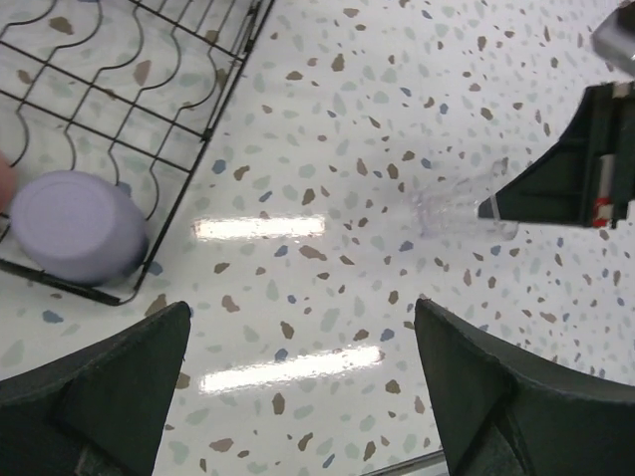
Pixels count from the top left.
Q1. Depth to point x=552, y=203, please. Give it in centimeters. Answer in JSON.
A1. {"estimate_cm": 29.3}

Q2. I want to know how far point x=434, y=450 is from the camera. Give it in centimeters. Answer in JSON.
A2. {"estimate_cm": 43.0}

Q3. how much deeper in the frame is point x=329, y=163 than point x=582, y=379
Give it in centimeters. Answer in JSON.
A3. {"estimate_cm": 35.3}

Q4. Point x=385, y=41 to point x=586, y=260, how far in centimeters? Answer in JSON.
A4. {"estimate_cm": 42.0}

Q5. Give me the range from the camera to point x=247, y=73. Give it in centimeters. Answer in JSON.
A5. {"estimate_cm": 40.5}

